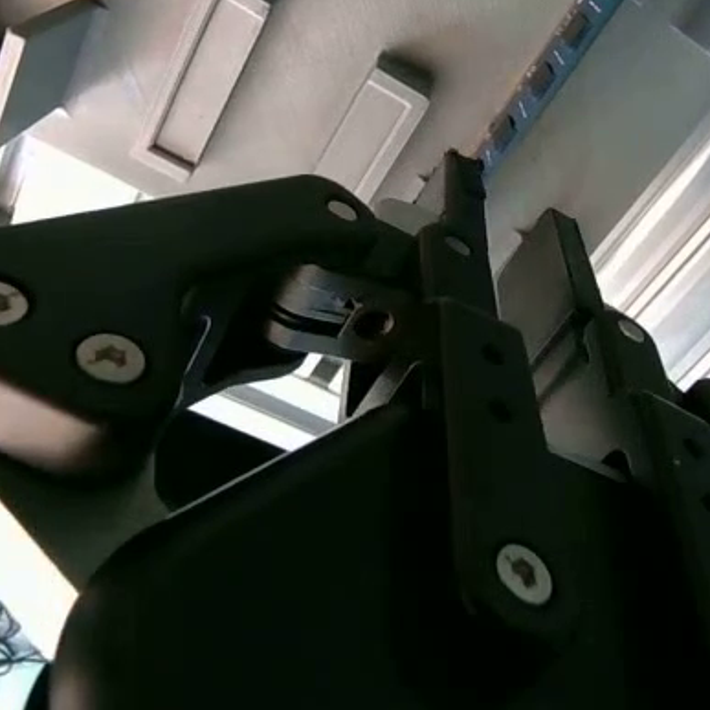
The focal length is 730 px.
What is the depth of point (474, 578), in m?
0.064
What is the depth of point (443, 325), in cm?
9.5
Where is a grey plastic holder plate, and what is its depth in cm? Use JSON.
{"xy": [233, 6], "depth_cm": 18.5}
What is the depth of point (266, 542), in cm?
6.5
